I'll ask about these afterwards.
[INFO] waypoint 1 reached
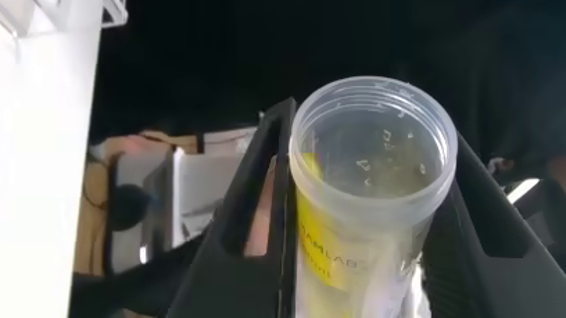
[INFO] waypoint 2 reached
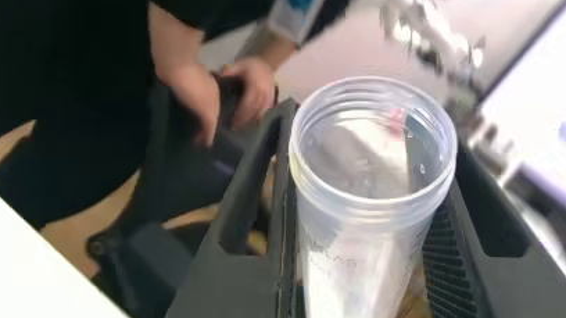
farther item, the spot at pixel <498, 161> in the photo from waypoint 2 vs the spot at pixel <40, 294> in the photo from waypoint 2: spot at pixel <498, 161> in the photo from waypoint 2
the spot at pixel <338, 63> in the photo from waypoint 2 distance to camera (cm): 302.4
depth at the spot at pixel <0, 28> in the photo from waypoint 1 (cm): 28.8
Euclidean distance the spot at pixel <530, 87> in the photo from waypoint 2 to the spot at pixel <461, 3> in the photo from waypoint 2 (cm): 64.2
